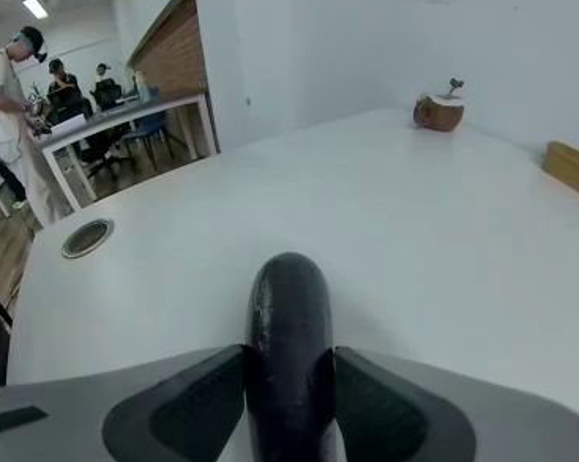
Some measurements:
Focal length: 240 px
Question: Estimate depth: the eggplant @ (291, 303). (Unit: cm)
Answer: About 11.7cm

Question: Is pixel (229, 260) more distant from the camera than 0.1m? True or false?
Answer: True

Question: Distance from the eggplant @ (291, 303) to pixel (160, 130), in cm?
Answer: About 274.3cm

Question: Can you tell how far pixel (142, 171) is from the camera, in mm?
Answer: About 2385mm

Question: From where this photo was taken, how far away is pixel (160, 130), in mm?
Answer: About 2224mm

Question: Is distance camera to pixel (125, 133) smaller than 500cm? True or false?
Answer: True

